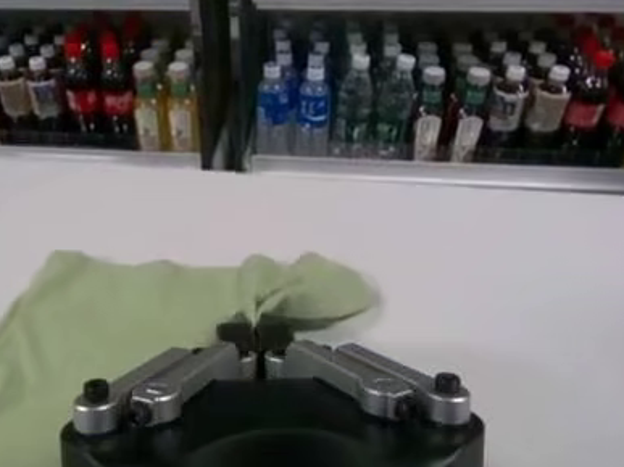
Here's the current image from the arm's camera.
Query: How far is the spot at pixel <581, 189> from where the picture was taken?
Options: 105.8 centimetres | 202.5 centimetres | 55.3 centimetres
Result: 105.8 centimetres
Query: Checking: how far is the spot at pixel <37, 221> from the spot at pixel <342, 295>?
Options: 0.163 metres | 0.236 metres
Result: 0.163 metres
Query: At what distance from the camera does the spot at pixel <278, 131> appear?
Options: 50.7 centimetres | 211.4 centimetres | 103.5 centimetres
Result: 103.5 centimetres
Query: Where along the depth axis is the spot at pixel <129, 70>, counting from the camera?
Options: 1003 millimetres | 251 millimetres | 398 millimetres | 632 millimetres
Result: 1003 millimetres
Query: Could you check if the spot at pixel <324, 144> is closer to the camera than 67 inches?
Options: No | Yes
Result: Yes
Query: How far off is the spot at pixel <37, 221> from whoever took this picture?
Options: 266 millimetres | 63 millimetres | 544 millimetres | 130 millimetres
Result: 266 millimetres
